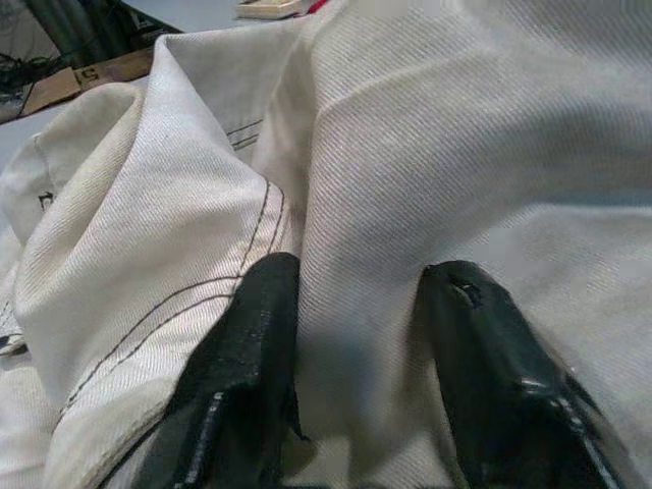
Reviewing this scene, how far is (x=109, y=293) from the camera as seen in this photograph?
0.104m

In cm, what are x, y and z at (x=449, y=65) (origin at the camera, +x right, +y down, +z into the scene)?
(2.4, -3.5, 7.9)

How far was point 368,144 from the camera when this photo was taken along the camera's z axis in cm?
8.1

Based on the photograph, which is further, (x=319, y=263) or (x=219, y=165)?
(x=219, y=165)

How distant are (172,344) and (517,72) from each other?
0.306 feet

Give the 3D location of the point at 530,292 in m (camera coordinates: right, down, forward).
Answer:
(0.049, 0.011, 0.099)

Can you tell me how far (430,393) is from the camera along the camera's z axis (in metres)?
0.096

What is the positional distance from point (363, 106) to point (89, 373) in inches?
3.49

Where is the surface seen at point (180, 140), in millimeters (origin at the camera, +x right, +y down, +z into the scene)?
(-40, -29, 111)

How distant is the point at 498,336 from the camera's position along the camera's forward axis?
6.8 centimetres

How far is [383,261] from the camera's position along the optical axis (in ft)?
0.286

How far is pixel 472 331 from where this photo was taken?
73 mm

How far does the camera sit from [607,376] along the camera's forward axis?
0.088 metres

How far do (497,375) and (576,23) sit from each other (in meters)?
0.070

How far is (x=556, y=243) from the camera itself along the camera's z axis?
99 millimetres

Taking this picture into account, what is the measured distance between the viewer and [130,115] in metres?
0.129

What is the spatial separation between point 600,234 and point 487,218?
0.031 metres

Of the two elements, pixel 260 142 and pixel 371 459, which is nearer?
pixel 371 459

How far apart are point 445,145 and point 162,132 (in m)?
0.075
